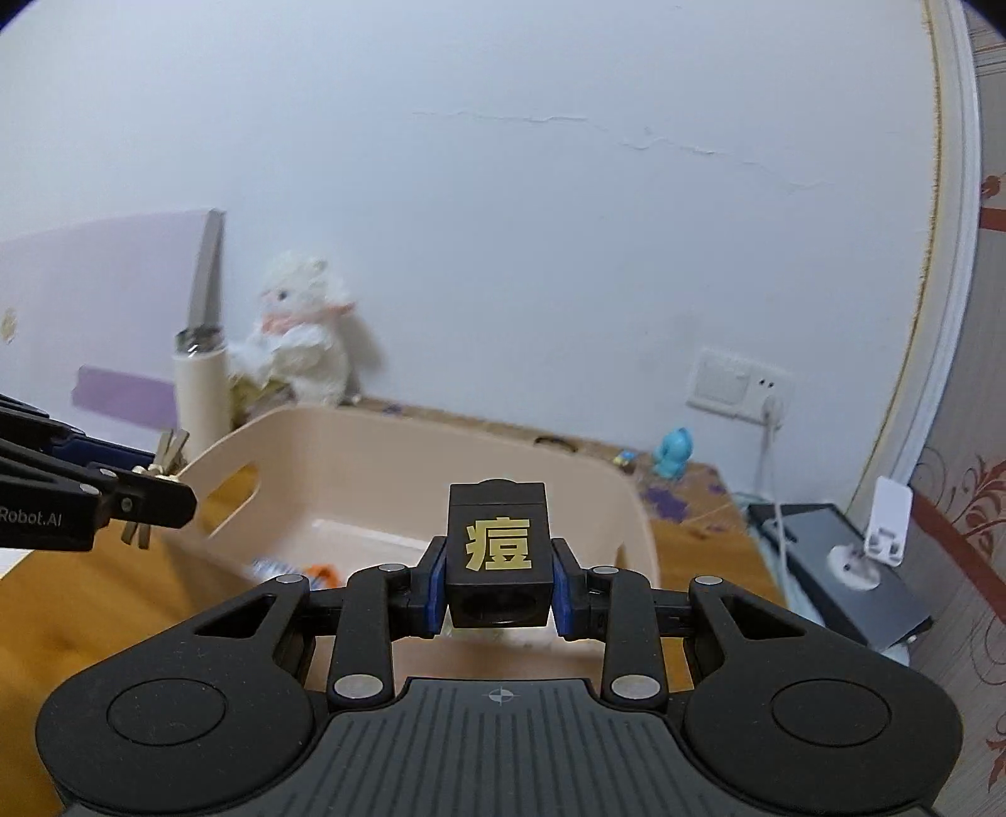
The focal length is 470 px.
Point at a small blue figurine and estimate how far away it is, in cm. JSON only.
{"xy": [672, 455], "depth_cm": 60.6}
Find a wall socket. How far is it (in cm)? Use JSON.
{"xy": [728, 384], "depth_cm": 63.8}
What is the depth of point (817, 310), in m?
0.574
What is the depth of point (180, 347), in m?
0.396
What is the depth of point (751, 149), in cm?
49.4
